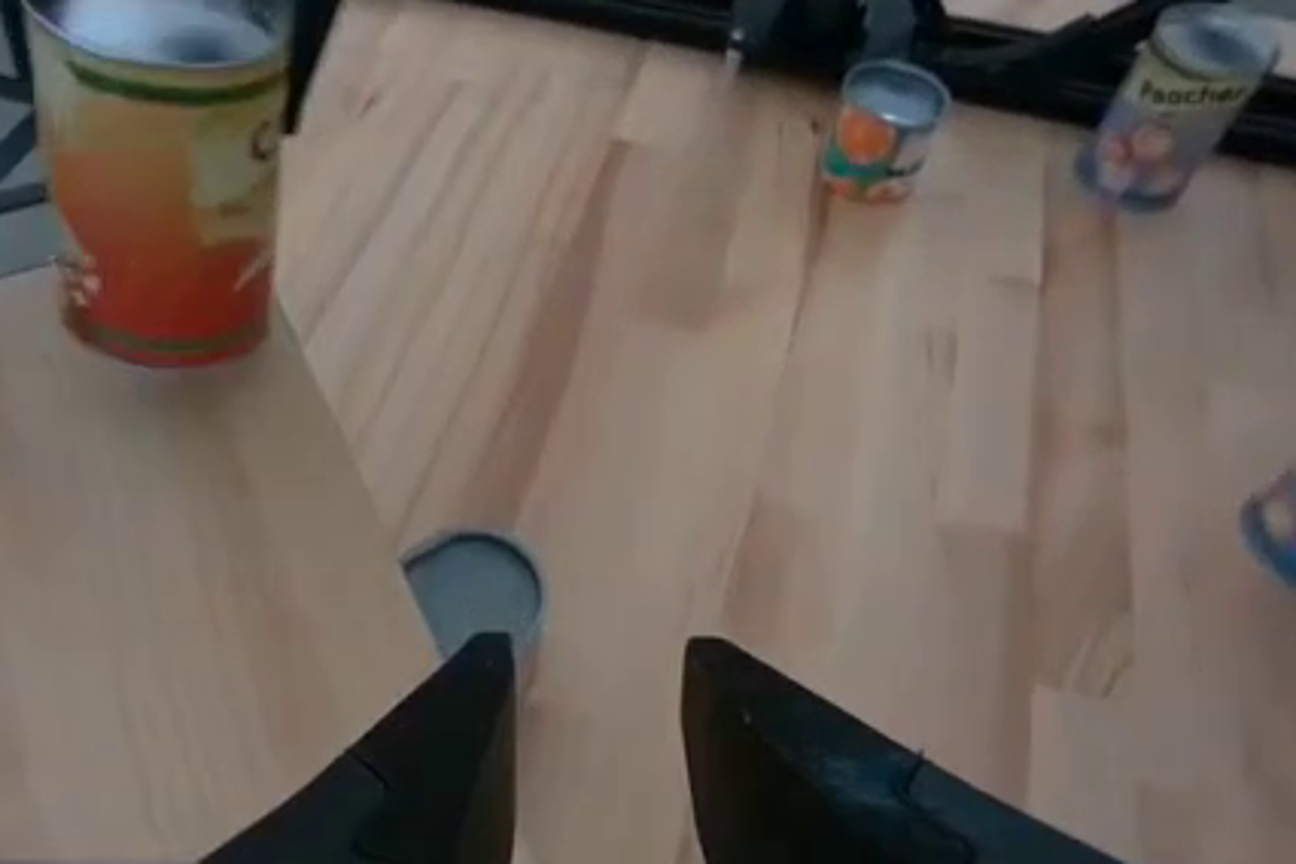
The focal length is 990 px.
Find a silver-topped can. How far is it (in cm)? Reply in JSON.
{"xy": [1206, 56], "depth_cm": 56.0}
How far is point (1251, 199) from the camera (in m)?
0.64
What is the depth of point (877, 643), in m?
0.46
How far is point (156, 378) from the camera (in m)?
0.34
